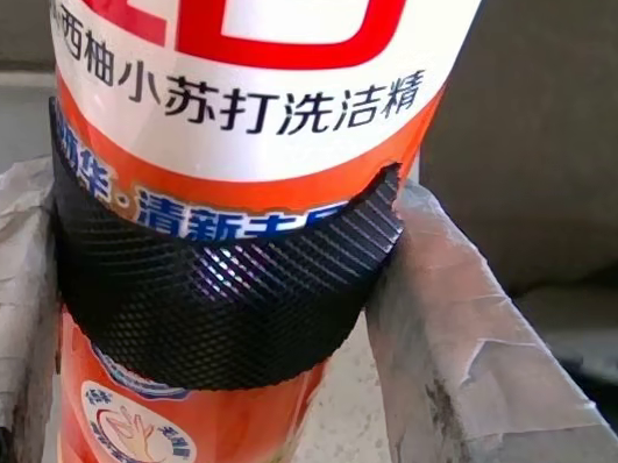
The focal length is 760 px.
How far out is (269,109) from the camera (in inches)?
3.30

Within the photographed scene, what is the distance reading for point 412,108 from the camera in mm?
96

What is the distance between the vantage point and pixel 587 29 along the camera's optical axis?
51.55 inches

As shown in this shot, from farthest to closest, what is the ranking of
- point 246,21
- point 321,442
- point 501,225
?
point 501,225 → point 321,442 → point 246,21

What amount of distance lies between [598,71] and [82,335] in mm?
1296

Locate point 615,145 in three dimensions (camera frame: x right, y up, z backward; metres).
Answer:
(0.450, 0.132, -1.272)

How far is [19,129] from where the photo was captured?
522 millimetres

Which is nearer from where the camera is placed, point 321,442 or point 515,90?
point 321,442

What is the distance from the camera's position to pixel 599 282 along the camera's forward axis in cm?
99.7

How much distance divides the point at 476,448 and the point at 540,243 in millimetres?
1192

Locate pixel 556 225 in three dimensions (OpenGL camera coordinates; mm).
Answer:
(360, 11, -1246)

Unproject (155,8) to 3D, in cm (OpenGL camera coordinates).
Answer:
(-1.6, 2.3, -7.6)

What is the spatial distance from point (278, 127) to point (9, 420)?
0.148 feet

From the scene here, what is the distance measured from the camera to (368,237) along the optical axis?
0.11 meters

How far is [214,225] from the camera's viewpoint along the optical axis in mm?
95

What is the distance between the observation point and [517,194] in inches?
49.37

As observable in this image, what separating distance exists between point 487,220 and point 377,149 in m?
1.18

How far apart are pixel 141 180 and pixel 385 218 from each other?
37 millimetres

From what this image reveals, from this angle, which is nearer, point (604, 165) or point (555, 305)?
point (555, 305)

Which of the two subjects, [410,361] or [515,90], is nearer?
[410,361]

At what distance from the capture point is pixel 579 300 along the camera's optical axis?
3.185 feet

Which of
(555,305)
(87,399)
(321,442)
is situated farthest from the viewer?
(555,305)

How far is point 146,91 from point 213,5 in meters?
0.01
